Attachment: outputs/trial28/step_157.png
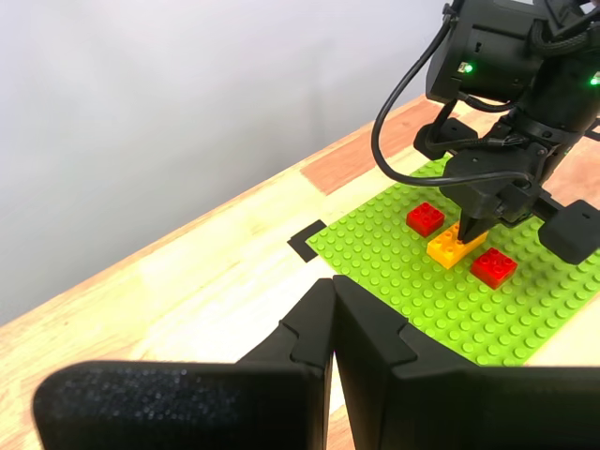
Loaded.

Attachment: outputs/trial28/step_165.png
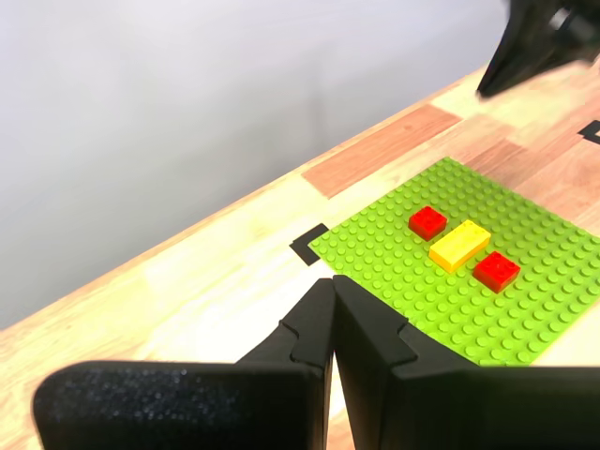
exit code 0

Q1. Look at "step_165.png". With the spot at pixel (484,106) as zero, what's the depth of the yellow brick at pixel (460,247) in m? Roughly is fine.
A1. about -0.21 m

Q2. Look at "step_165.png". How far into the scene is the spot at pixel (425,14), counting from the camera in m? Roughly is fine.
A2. about 1.24 m

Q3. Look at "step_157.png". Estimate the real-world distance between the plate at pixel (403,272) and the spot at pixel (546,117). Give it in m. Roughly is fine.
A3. about 0.20 m

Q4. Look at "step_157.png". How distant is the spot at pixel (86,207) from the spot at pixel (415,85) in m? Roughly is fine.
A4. about 1.20 m

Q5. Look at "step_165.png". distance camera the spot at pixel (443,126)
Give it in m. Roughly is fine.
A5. about 0.61 m

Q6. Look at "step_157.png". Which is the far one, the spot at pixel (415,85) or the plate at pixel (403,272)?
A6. the spot at pixel (415,85)

